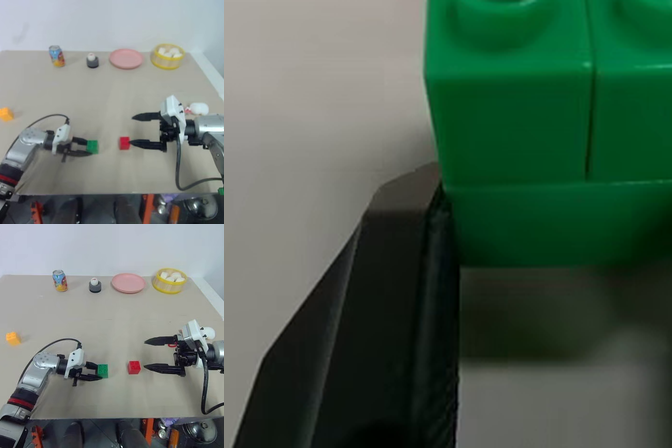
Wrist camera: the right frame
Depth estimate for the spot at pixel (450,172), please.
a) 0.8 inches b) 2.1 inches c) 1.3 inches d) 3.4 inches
d
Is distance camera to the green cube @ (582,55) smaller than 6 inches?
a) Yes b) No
a
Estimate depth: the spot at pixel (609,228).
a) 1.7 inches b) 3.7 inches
b
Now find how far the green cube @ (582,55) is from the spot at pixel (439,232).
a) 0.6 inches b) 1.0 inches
b
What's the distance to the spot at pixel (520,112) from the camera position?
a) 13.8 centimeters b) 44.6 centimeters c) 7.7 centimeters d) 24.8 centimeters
c
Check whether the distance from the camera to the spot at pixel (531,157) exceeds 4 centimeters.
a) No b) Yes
b
